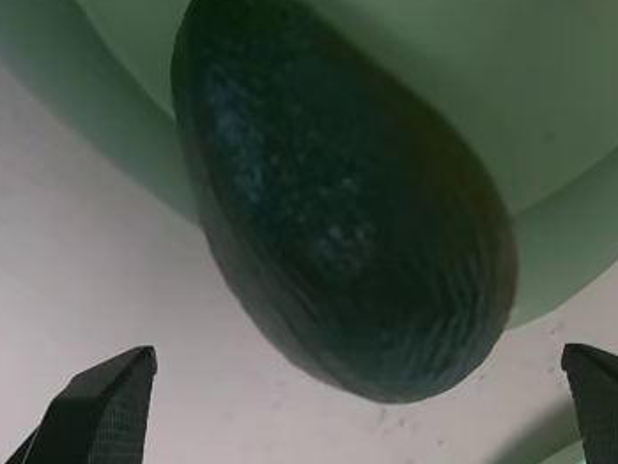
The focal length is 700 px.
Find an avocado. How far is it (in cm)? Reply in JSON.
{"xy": [340, 257], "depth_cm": 13.6}
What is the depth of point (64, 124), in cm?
16.8
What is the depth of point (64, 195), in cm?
17.4
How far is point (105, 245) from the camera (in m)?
0.181
